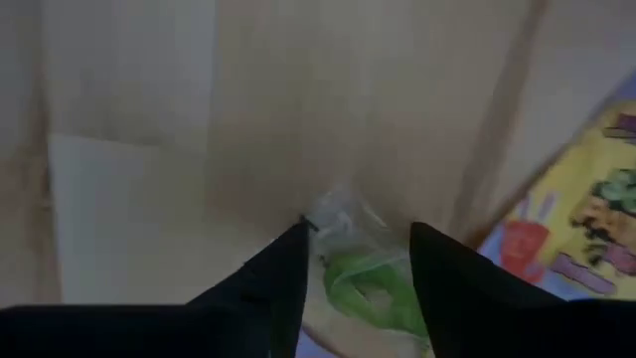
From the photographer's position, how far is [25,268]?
10.6 centimetres

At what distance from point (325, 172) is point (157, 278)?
68mm

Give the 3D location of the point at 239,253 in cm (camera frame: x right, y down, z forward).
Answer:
(-2.7, 2.4, 10.9)

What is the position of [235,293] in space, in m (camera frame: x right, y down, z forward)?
(-0.016, 0.022, 0.062)

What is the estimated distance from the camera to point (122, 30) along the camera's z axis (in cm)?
8.7

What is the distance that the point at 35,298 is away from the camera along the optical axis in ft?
0.359

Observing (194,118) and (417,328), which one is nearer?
(194,118)

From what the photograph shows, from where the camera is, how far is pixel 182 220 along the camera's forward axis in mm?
104

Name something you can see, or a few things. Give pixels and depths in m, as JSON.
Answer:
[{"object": "yellow candy", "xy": [586, 234], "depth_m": 0.109}, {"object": "small green candy", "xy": [370, 281], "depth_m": 0.114}]

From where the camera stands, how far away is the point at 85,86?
90 millimetres

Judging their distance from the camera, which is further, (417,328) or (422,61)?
(417,328)

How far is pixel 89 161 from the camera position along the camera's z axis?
0.097 m

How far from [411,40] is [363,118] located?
0.026 meters

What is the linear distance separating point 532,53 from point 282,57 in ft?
0.240

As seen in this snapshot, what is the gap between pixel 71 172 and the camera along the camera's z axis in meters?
0.097

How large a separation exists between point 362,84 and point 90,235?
0.322ft

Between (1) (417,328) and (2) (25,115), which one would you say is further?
(1) (417,328)

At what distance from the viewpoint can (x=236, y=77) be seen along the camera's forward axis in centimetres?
9.2
